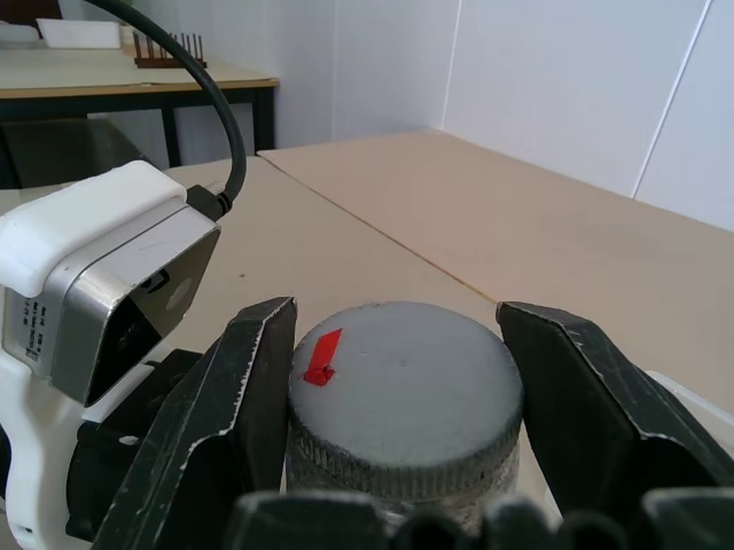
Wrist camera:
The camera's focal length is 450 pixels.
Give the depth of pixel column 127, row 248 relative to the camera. Pixel column 127, row 248 sits about 4.2 inches away.
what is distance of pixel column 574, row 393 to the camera Maybe 2.8 inches.
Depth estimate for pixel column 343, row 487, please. The depth is 2.9 inches.
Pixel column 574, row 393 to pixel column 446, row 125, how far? Close to 33.7 inches.
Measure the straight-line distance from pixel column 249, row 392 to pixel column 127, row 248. 2.4 inches or so.
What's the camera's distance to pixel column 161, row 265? It's about 4.2 inches away.
